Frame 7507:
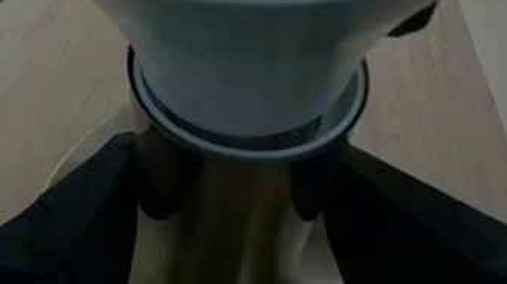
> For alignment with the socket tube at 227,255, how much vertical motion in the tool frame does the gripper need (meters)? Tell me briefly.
You need 0.010 m down.
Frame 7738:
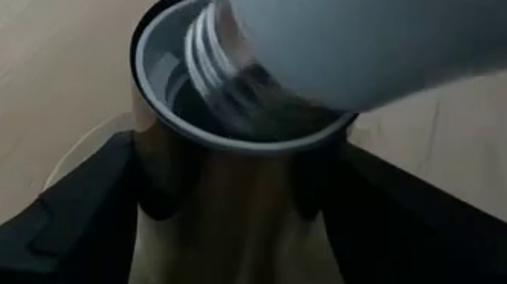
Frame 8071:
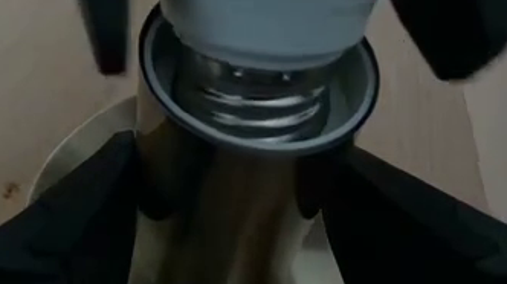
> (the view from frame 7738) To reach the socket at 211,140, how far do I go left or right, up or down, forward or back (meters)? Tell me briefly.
0.006 m left, 0.021 m up and 0.031 m back.
